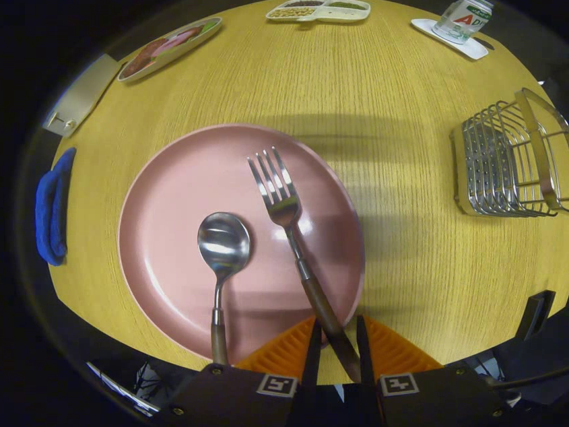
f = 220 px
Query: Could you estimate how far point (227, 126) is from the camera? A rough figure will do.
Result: 6 inches
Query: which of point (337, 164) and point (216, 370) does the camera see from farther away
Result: point (337, 164)
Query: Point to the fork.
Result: (283, 205)
